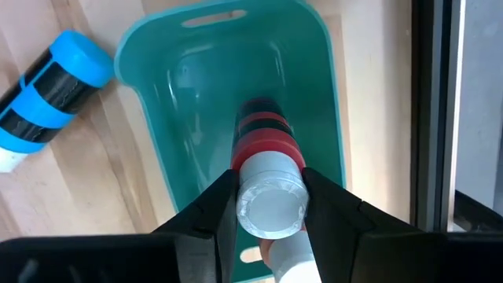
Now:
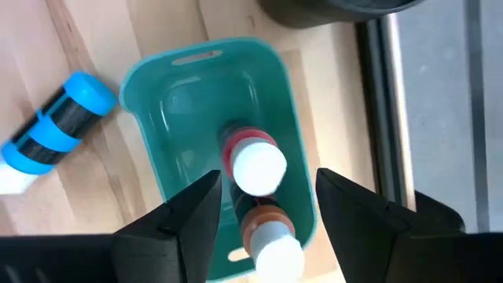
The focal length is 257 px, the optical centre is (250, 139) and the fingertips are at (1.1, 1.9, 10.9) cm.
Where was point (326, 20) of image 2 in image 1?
out of view
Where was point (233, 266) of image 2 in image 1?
[247, 267]
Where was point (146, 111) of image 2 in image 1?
[150, 83]
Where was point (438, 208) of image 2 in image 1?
[482, 212]
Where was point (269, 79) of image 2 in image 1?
[305, 49]
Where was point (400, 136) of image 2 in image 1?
[452, 130]
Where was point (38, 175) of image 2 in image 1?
[28, 154]
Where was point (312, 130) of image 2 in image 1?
[346, 116]
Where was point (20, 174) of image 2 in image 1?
[7, 152]
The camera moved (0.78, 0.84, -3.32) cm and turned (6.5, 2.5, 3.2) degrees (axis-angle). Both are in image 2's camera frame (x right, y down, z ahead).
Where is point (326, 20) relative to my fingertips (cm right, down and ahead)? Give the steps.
Match in image 1: out of view, so can't triangulate
Depth ≈ 15.4 cm
Right of the camera ≈ 4.6 cm
Down from the camera ≈ -7.3 cm
Offset = (right, down, depth) − fingertips = (4.6, -7.3, 15.4) − (1.1, 1.9, 10.9) = (3.5, -9.2, 4.5) cm
Would the fingertips close on that exact spot? no
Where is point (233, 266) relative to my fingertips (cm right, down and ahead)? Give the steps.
Match in image 1: (247, 267)
Lens distortion: small
Without the rotation = (247, 267) rotated by (-6.5, -2.5, -3.2) degrees = (244, 306)
Disparity in y = 306 − 266 = 40 px
Pixels from centre = 306 − 139 = 167 px
Depth = (focal length × move down − pixels from centre × move ahead) / disparity = (257 × 0.84 − 167 × (-3.32)) / 40 = (215.88 − (-554.44)) / 40 = 770.32 / 40 = 19.3 cm
Right of the camera = (x − centre x) × depth / focal length = (233 − 250) × 19.3 / 257 = -1.3 cm
Down from the camera = (y − centre y) × depth / focal length = (266 − 139) × 19.3 / 257 = 9.5 cm
Offset = (right, down, depth) − fingertips = (-1.3, 9.5, 19.3) − (1.1, 1.9, 10.9) = (-2.4, 7.6, 8.4) cm
Would the fingertips close on that exact spot? no
